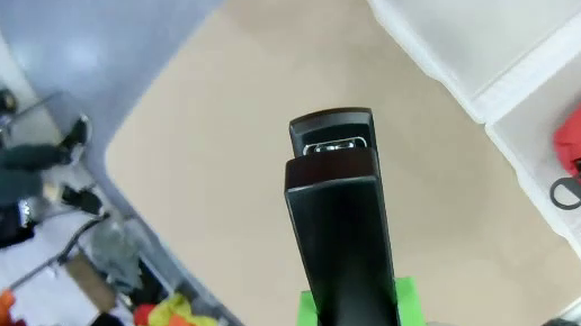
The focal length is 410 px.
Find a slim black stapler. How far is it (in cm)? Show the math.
Position in the image: (339, 254)
Opposite edges: (301, 256), (390, 243)
Apparent size = √((390 - 301)² + (256 - 243)²) = 90 px
Real size ≈ 2.6 cm
Distance from the camera = focal length × real size / apparent size = 410 × 2.6 / 90 = 11.8 cm
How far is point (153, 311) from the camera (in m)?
1.50
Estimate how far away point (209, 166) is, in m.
0.50
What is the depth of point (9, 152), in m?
1.11
